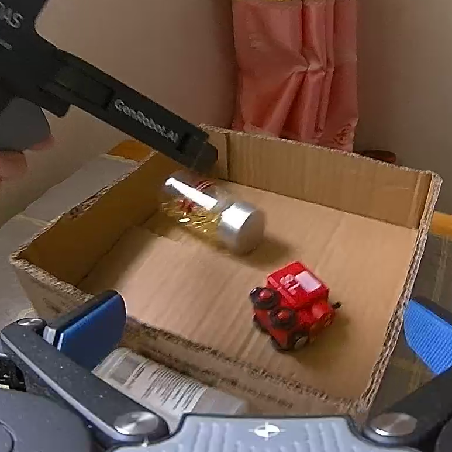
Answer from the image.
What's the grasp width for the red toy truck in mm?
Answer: 52 mm
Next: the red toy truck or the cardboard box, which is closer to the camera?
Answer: The red toy truck
